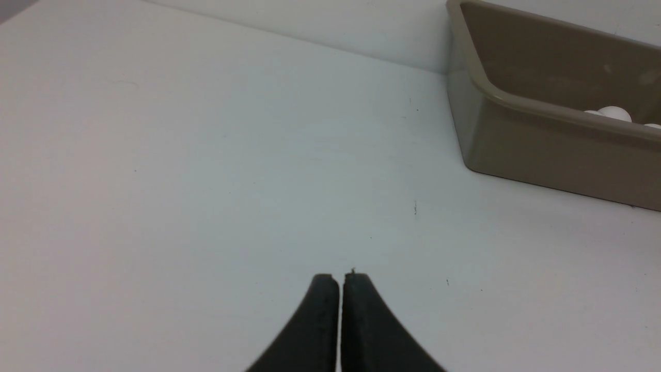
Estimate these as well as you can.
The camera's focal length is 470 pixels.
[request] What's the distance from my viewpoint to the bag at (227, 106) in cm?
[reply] not in the image
[request] What is the distance between the spot at (513, 217) and the spot at (57, 191), measured point to point in cm?
[reply] about 34.0 centimetres
[request] what depth is the spot at (17, 340) at
(Unit: cm)
[reply] about 22.7 centimetres
